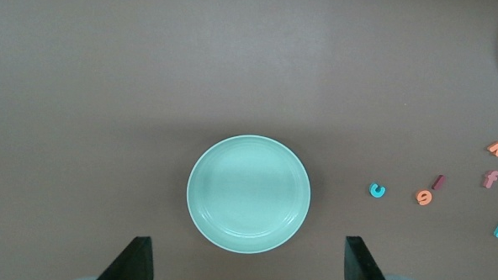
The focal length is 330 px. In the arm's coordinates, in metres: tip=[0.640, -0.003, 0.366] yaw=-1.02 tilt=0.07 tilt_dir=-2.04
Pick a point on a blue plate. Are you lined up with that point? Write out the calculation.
Blue plate: pixel (247, 186)
Spot straight below the gripper: (255, 124)
Gap right in the image ≈ -0.015 m
Gap up in the image ≈ -0.102 m
Image right, in the arm's axes = (cos(yaw), sin(yaw)) = (cos(-1.02), sin(-1.02)) = (0.523, -0.852)
Image up, in the arm's axes = (-sin(yaw), cos(yaw)) = (0.852, 0.523)
Move = gap right × image right + gap up × image up = -0.015 × (0.523, -0.852) + (-0.102) × (0.852, 0.523) = (-0.095, -0.041) m
Goal = tip + move = (0.640, -0.003) + (-0.095, -0.041) = (0.545, -0.044) m
Length of the move = √((-0.095)² + (-0.041)²) = 0.103 m
Lined up (within 0.02 m)? 0.103 ≥ 0.02, so no
